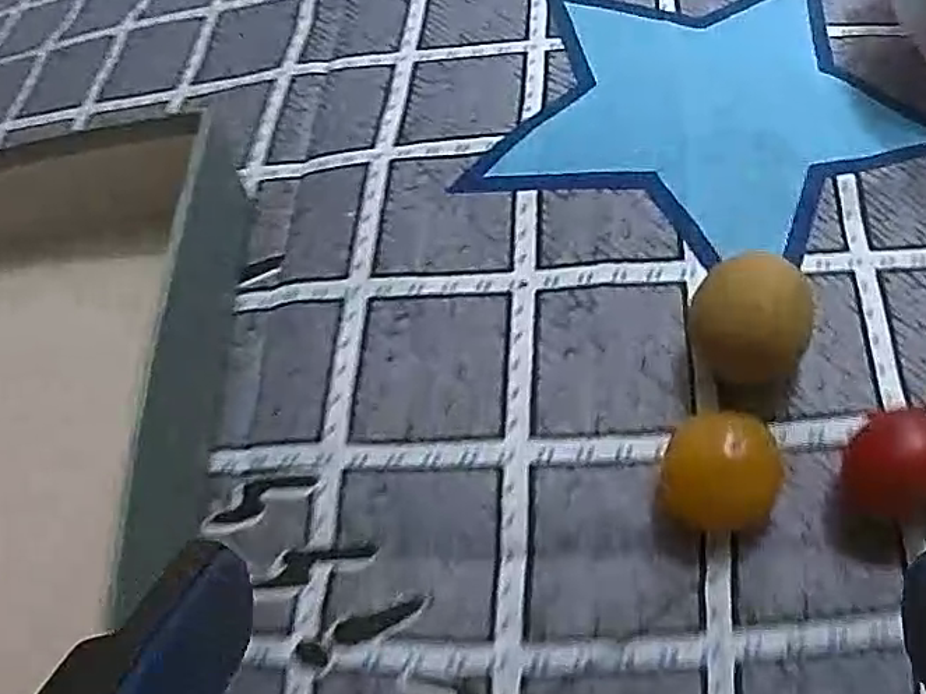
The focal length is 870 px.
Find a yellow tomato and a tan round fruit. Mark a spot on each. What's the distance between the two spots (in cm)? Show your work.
Yellow tomato: at (719, 468), depth ≈ 14.9 cm
Tan round fruit: at (750, 319), depth ≈ 16.2 cm
Difference in the image plane ≈ 2.7 cm
Depth difference = 16.2 - 14.9 = 1.3 cm
Distance = √(difference in the image plane² + depth difference²) = √(2.7² + 1.3²) = 3.0 cm
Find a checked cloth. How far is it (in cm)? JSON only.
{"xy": [426, 25], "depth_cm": 25.4}
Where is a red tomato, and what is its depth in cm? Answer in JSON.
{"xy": [901, 461], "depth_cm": 14.3}
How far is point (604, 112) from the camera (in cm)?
22.4
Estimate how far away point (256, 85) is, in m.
0.247
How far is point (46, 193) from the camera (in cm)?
20.5
